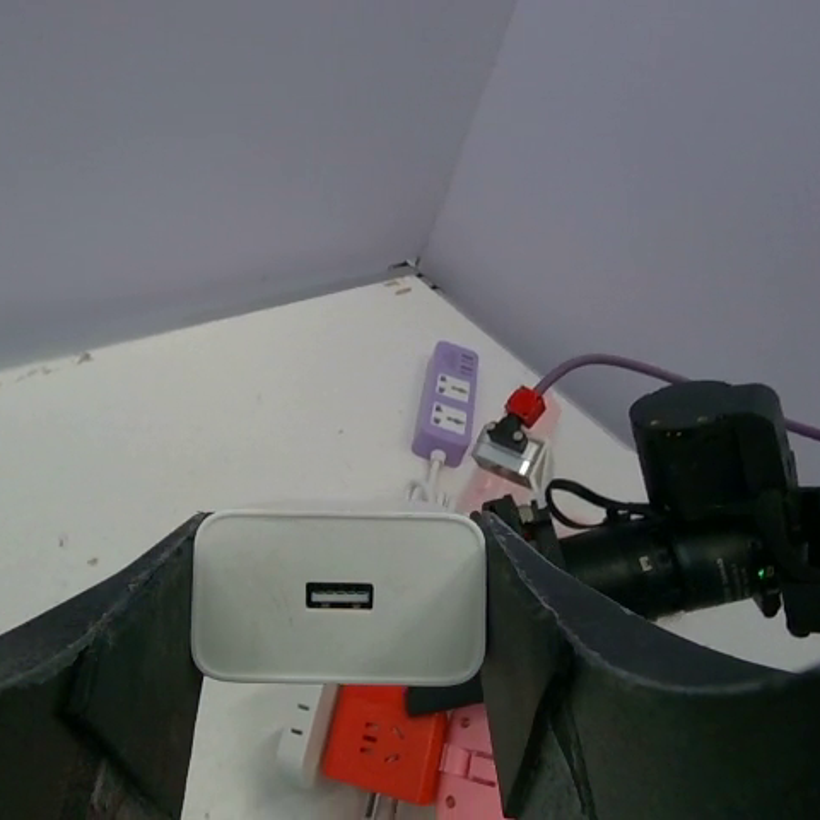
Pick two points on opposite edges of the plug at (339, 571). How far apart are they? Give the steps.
True span ≈ 3.1 cm
Opposite edges: (339, 511), (339, 682)
Apparent span = 682 − 511 = 171 px
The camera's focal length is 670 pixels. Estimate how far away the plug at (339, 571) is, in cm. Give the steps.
Distance = focal length × true span ÷ apparent span = 670 × 3.1 ÷ 171 = 12.1 cm
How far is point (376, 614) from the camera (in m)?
0.120
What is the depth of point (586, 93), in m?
0.716
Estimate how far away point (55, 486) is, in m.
0.488
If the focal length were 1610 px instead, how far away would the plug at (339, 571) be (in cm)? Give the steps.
Distance = focal length × true span ÷ apparent span = 1610 × 3.1 ÷ 171 = 29.2 cm
